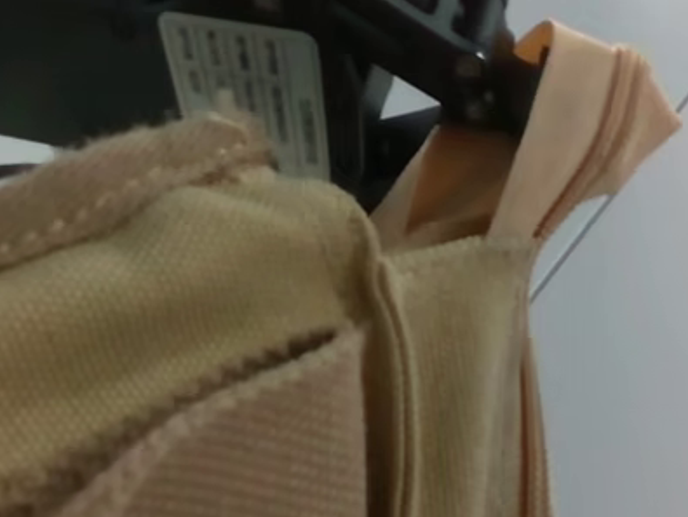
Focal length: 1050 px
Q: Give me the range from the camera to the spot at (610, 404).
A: roughly 52 cm
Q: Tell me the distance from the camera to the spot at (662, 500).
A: roughly 48 cm
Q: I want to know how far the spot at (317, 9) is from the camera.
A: roughly 16 cm
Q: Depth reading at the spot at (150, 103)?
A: roughly 19 cm
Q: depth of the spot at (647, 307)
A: roughly 54 cm
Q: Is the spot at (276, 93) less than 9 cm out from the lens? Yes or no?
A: no
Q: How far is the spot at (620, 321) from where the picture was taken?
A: roughly 54 cm
